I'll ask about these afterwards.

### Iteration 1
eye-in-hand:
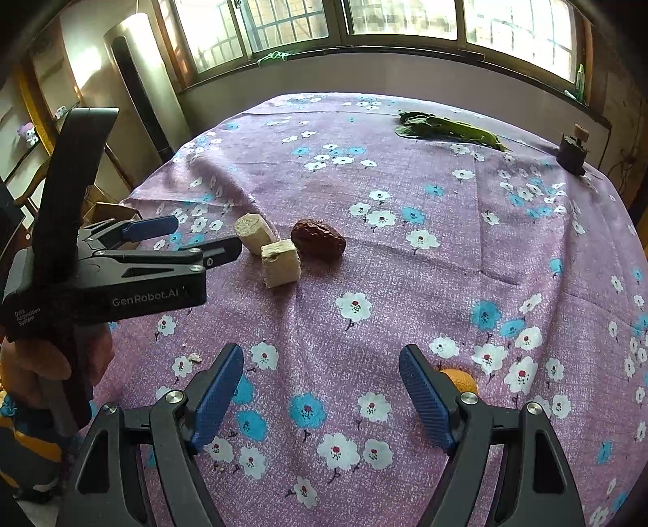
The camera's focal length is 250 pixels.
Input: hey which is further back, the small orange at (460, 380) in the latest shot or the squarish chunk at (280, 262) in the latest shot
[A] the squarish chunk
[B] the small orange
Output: A
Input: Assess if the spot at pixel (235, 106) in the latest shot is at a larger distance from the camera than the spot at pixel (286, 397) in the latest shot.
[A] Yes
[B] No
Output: A

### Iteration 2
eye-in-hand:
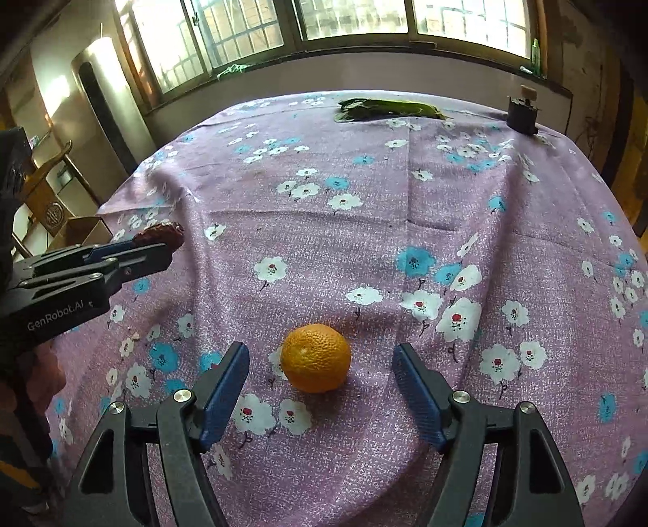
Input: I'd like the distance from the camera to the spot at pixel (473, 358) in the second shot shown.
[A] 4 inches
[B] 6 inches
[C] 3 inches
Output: A
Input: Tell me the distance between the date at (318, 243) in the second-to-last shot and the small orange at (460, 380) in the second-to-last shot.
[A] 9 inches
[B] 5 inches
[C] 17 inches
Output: B
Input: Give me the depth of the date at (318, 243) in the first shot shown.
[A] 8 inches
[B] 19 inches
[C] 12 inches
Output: A
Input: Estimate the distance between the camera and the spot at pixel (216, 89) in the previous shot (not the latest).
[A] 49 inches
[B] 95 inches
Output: A
